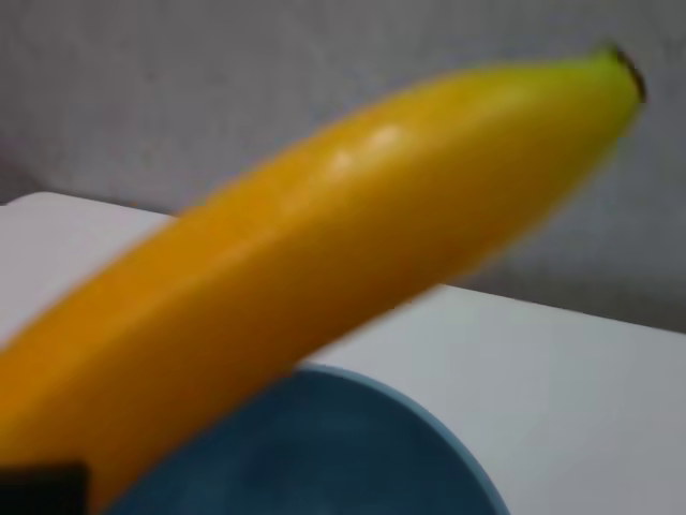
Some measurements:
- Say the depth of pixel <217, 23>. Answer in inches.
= 21.8
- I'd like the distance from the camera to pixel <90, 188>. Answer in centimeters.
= 75.8
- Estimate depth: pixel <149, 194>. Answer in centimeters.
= 71.9
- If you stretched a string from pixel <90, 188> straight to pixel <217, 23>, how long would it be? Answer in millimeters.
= 301
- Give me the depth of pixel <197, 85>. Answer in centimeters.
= 60.4
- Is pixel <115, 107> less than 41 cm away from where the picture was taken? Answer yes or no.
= No.
